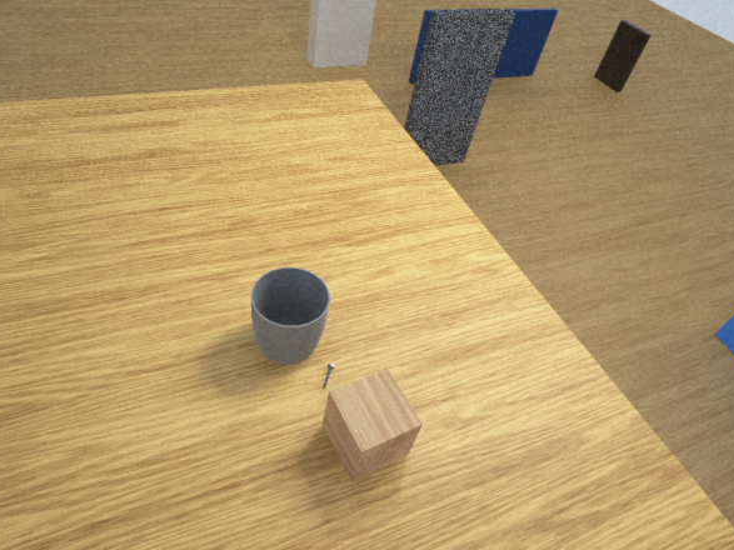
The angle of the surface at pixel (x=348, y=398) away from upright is 90°.
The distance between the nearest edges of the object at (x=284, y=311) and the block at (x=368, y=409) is 59 millimetres.
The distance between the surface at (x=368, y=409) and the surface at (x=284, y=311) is 157 millimetres.
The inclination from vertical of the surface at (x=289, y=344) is 3°.
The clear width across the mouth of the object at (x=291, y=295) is 68 millimetres.
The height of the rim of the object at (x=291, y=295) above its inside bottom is 66 millimetres.
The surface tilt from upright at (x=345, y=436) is 1°.
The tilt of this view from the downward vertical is 44°.
